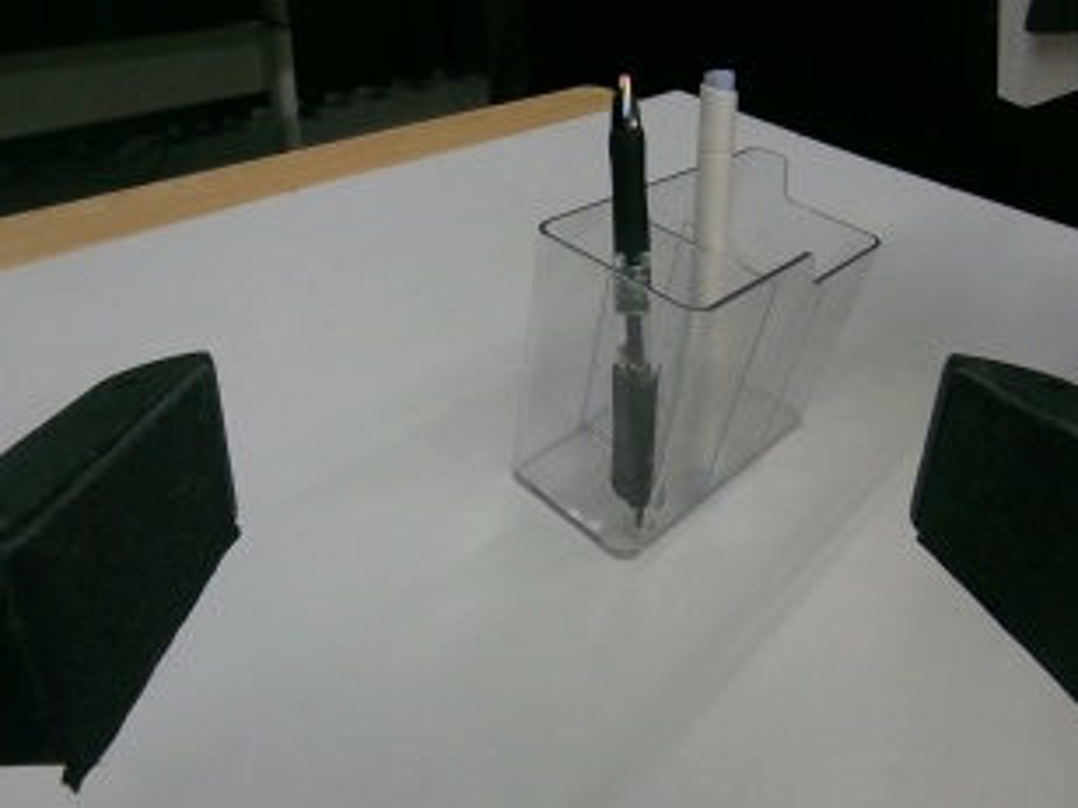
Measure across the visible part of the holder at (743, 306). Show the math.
True size ≈ 15.7 cm
Edges: (528, 489), (785, 188)
Apparent size = sqrt((785 - 528)^2 + (489 - 188)^2) = 396 px
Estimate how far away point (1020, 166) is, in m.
0.761
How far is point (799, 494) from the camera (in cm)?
29.6
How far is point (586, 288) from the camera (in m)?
0.221
